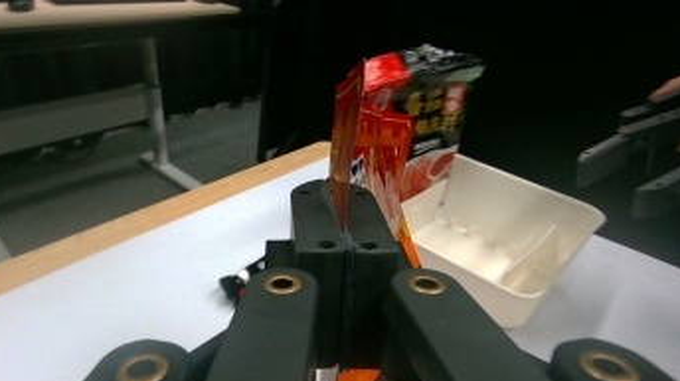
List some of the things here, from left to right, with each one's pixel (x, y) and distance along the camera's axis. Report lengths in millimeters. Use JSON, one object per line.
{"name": "small black object", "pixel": [232, 285], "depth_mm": 407}
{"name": "white plastic container", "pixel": [507, 237], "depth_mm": 493}

